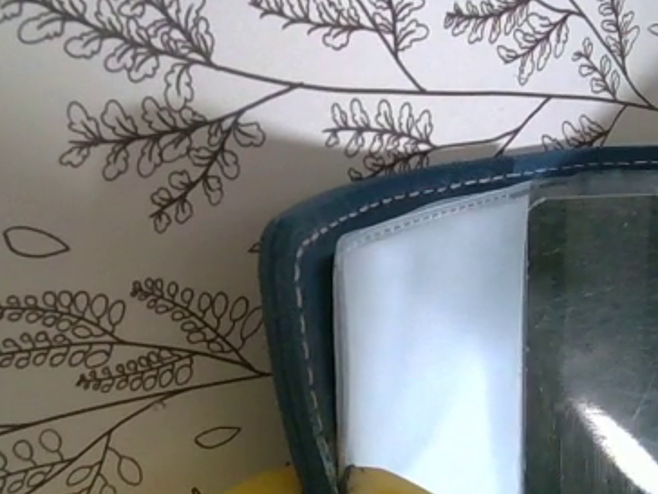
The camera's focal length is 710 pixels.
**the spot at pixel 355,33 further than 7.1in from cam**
No

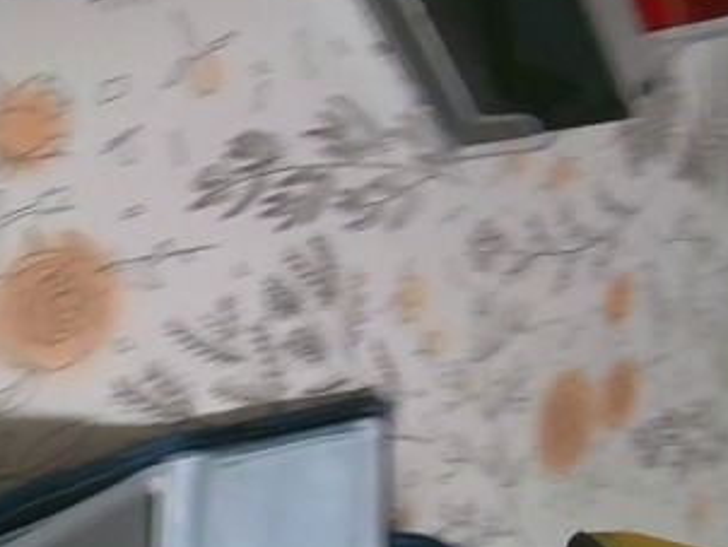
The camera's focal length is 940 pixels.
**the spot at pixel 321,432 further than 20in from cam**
No

